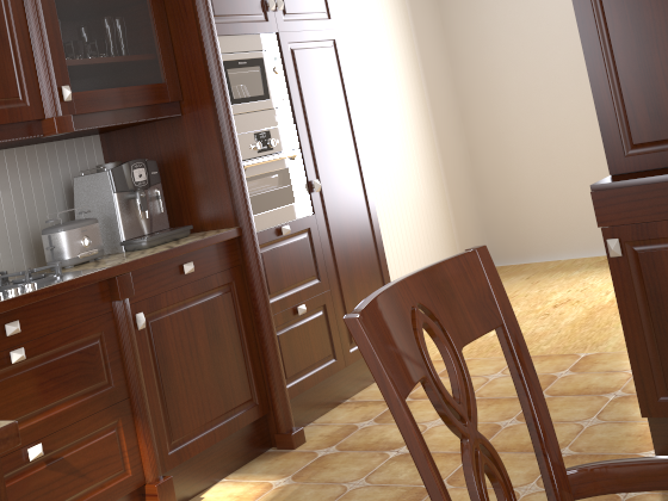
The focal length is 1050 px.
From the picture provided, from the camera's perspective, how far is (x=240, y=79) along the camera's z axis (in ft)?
13.2

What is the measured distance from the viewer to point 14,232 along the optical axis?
3.75 metres

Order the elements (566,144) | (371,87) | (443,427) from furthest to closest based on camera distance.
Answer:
1. (566,144)
2. (371,87)
3. (443,427)

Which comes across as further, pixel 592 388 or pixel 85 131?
pixel 592 388

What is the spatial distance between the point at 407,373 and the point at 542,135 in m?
5.97

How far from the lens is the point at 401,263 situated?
20.1ft

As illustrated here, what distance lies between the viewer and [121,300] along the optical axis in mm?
3306

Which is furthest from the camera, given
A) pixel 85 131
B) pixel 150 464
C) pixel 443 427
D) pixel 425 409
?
pixel 425 409

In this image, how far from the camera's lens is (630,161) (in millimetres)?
3165

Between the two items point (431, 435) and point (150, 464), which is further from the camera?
point (431, 435)

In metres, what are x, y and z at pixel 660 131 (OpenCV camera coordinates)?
(0.94, -0.35, 3.10)

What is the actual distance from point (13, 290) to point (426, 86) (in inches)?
162

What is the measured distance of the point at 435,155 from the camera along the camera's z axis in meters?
6.66

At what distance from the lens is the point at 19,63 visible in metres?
3.23

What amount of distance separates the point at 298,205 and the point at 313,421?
0.83 meters

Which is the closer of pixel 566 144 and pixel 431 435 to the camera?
pixel 431 435

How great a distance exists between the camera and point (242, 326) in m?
3.88

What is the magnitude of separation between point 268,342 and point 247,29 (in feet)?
3.99

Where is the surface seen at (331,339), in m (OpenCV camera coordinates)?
(-0.02, 0.35, 4.37)

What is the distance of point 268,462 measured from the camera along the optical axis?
12.6 feet

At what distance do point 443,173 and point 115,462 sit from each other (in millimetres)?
3862

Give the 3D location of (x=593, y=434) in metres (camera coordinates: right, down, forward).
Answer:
(0.81, 0.56, 3.49)

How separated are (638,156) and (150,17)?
1784 millimetres
